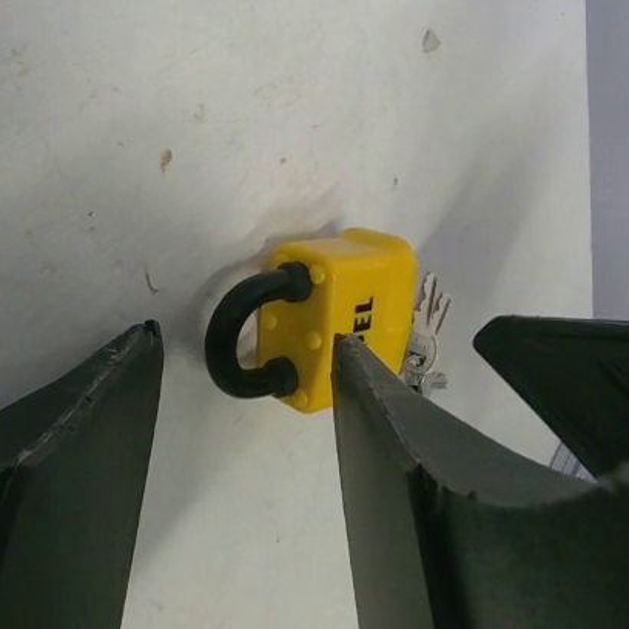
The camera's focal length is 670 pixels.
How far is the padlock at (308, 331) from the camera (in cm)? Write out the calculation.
Actual size ~ 4.5 cm
Edges: (291, 406), (330, 238)
Size in the image = sqrt((330 - 291)**2 + (406 - 238)**2) = 172 px
Distance from the camera = focal length * actual size / size in the image = 670 * 4.5 / 172 = 17.5 cm
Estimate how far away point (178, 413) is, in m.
0.163
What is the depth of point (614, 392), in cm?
18.3
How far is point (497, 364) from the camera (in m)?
0.197
